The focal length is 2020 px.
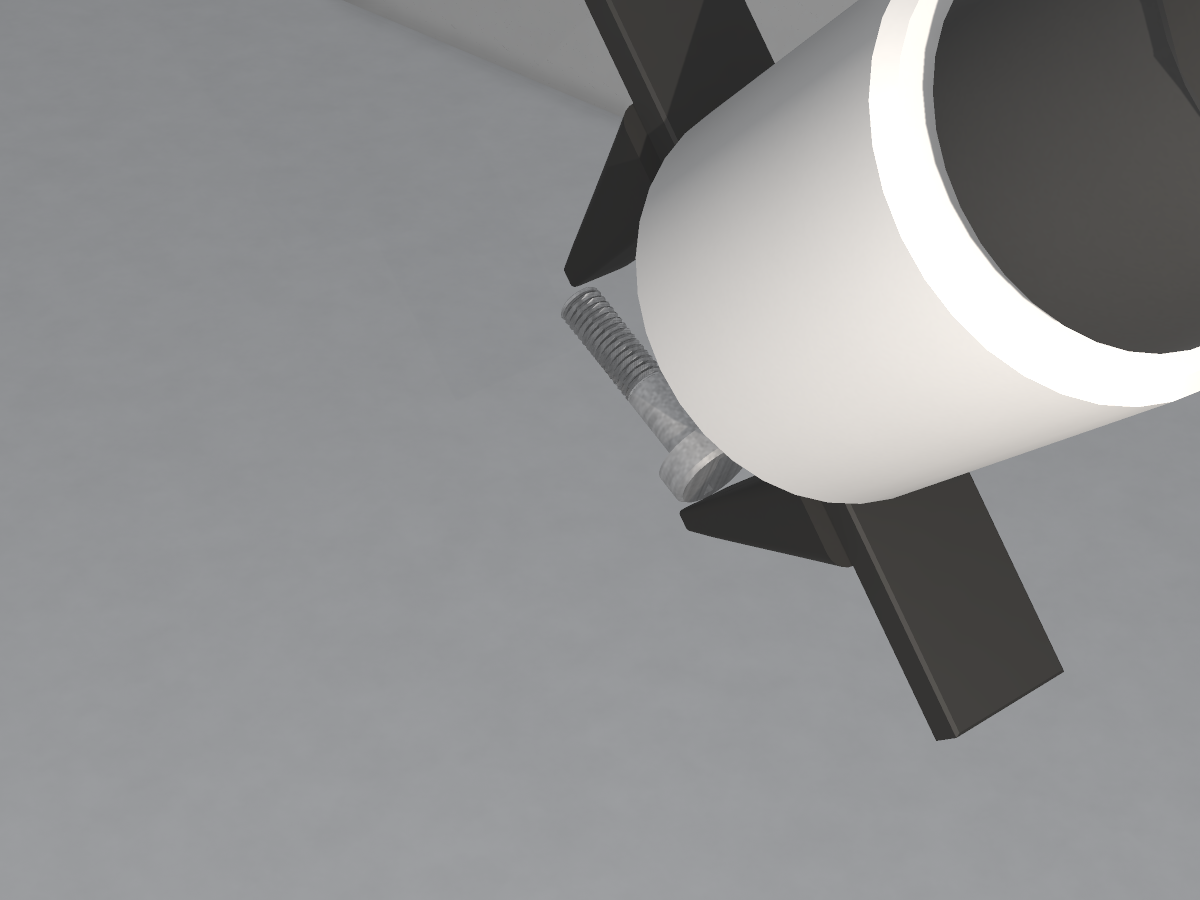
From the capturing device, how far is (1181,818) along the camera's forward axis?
6.731 feet

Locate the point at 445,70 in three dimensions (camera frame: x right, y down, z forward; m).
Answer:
(-0.265, -0.651, 3.470)

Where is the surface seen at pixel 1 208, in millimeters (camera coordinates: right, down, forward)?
(-900, -363, 3045)

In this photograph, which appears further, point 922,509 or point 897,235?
point 922,509

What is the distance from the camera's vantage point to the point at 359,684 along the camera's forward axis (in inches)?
86.37

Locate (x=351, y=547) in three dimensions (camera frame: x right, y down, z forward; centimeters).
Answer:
(-29.3, 11.5, 238.9)

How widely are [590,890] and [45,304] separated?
4.310ft

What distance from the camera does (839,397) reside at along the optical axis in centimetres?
24.8

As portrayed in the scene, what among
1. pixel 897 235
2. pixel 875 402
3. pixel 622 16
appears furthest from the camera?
pixel 622 16

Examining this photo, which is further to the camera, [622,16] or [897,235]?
[622,16]

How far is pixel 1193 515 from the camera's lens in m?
2.470

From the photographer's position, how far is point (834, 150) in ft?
0.754

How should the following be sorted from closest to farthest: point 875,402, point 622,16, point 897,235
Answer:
1. point 897,235
2. point 875,402
3. point 622,16

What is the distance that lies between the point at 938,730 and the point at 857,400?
6.4 cm

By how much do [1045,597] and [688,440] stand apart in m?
2.078

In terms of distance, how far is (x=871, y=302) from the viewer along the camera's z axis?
23.1 centimetres

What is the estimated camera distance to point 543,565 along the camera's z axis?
2368 millimetres

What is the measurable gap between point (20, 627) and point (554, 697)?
60.7 cm

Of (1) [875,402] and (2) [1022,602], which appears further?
(2) [1022,602]

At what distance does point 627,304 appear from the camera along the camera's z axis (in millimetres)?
2850

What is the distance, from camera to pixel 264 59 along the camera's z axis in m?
3.493

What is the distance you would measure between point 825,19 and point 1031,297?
281.6 centimetres

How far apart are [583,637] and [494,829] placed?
30.8 centimetres
